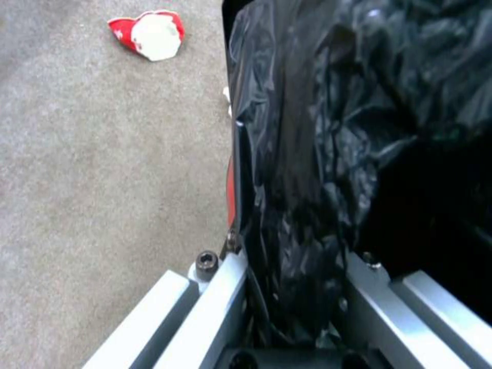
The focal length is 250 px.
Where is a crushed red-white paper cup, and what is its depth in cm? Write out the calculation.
Position in the image: (148, 36)
Edge pixels: (120, 43), (184, 29)
Apparent size = sqrt((184 - 120)^2 + (43 - 29)^2) = 66 px
Actual size: about 14.3 cm
Depth = focal length * actual size / apparent size = 250 * 14.3 / 66 = 54.2 cm
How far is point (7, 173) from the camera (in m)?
0.394
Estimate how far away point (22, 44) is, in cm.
49.3
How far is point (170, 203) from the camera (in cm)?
45.0
